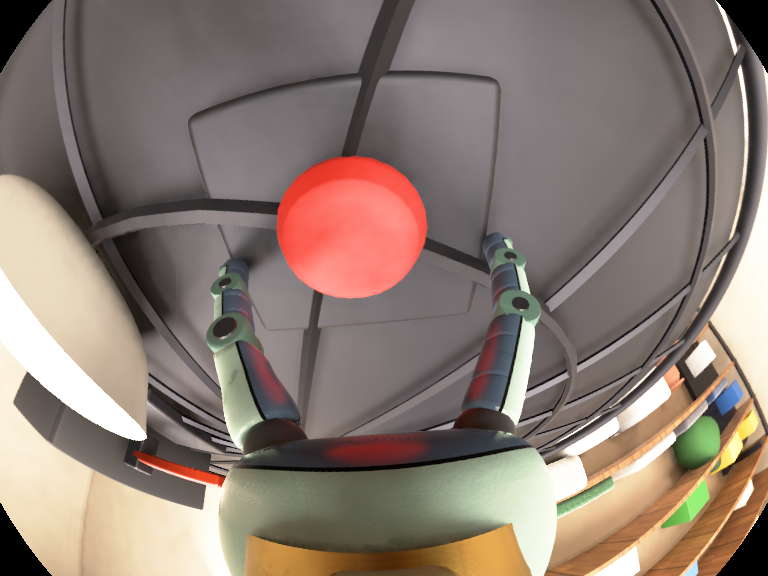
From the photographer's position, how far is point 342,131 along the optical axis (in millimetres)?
65

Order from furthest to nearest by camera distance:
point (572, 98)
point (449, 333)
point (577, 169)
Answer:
point (449, 333)
point (577, 169)
point (572, 98)

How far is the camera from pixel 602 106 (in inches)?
2.59

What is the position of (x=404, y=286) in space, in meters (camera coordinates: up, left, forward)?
(0.001, -0.008, 0.104)

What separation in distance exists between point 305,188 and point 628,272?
203 millimetres

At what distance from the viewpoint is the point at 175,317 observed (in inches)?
4.96

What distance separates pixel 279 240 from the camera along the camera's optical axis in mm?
79

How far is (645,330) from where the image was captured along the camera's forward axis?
0.625 feet

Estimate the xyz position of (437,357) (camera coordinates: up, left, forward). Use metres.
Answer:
(-0.045, -0.034, 0.164)

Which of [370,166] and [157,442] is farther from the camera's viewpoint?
[157,442]

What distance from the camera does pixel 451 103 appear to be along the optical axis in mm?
61

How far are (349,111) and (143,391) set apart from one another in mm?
160

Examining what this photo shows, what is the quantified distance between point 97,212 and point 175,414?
0.759 ft

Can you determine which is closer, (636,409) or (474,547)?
(474,547)

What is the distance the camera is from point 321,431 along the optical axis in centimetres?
24.4

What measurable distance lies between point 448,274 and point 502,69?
0.082 m

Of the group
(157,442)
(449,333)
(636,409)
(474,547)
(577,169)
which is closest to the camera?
(474,547)

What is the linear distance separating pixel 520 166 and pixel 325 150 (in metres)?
0.073

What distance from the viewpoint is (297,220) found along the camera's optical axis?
0.068 metres

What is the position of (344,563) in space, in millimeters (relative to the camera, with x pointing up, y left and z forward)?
(-25, 4, 14)

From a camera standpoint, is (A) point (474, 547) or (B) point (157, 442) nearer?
(A) point (474, 547)

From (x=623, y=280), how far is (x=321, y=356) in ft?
0.703

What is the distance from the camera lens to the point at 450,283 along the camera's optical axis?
10.5 cm
